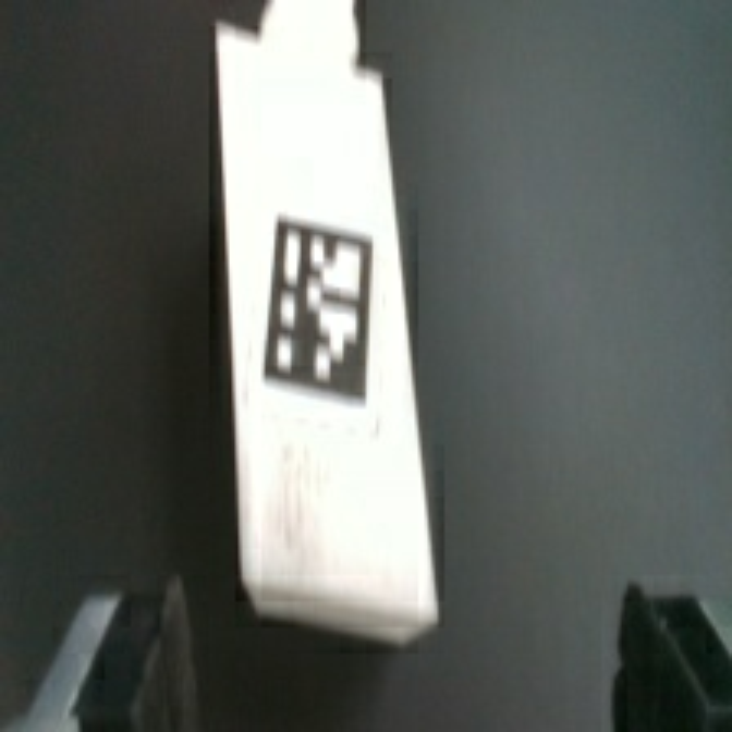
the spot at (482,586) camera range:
13.0 centimetres
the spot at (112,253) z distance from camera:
13.6 centimetres
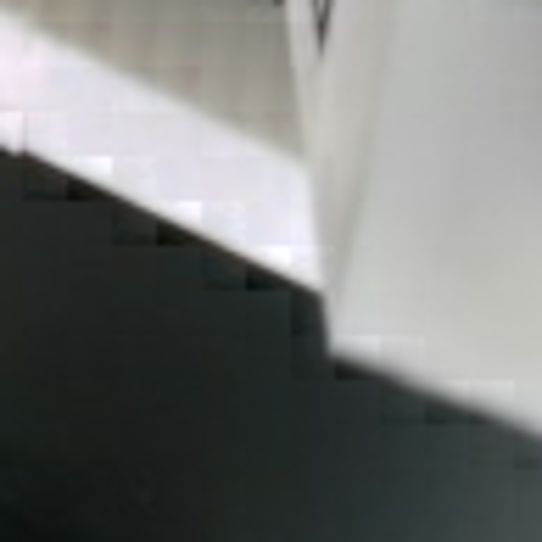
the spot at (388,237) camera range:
10.0 centimetres
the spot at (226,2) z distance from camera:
20.5 centimetres
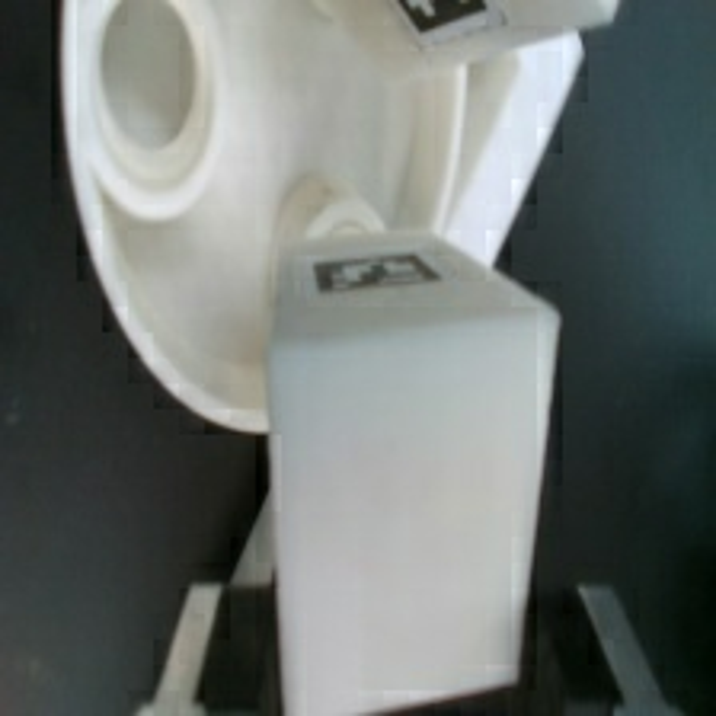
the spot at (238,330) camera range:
14.9 centimetres
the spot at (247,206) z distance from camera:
14.7 centimetres
